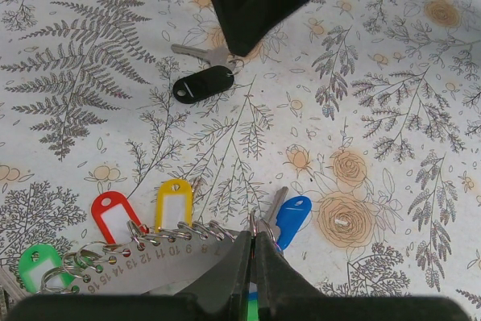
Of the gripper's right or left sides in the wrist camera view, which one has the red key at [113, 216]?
Left
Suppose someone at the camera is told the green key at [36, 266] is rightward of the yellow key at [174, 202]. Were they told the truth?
No
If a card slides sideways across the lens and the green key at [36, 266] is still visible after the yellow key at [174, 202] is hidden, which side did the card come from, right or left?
Right
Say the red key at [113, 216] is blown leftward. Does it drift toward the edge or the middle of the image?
The edge
